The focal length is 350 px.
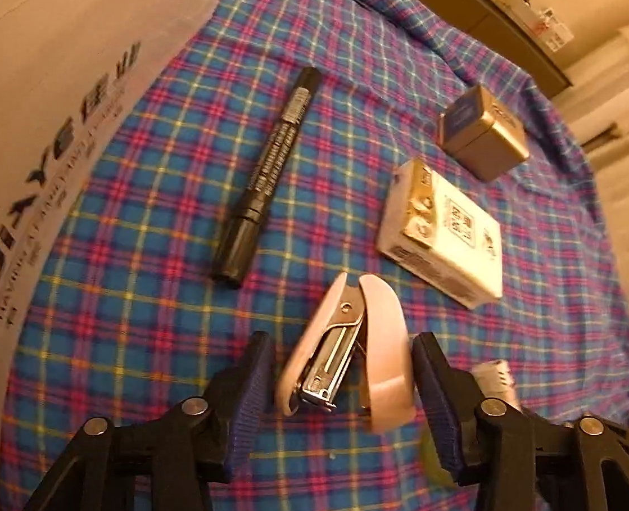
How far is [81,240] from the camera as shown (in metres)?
0.11

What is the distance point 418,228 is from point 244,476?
127 mm

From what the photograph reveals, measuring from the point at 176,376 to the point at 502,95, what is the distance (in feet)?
1.28

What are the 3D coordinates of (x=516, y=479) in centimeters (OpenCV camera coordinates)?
(3.8, 4.4, 4.8)

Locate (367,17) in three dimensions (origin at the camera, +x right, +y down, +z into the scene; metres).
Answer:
(0.044, -0.215, 0.258)

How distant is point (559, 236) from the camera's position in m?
0.28

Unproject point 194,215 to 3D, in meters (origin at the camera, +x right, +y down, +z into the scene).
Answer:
(-0.048, -0.016, 0.133)

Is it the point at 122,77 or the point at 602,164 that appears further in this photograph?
the point at 602,164

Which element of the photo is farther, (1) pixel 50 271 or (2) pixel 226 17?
(2) pixel 226 17

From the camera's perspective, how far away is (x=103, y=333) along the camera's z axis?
0.338 feet

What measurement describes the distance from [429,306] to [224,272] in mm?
108

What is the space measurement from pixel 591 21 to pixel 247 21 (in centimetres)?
203.3

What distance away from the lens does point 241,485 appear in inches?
4.13

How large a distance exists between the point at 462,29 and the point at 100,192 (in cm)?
148.8

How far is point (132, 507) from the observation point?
0.06 m

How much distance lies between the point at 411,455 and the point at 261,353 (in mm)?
94

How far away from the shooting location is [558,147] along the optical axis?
33.0cm

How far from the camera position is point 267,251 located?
14.3 centimetres

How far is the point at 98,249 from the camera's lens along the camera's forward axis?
0.11 metres

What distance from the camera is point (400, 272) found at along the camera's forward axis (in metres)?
0.17

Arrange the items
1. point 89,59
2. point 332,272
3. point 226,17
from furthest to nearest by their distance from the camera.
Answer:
1. point 226,17
2. point 332,272
3. point 89,59

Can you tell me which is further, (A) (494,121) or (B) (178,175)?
(A) (494,121)

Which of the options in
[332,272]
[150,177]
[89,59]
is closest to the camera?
[89,59]
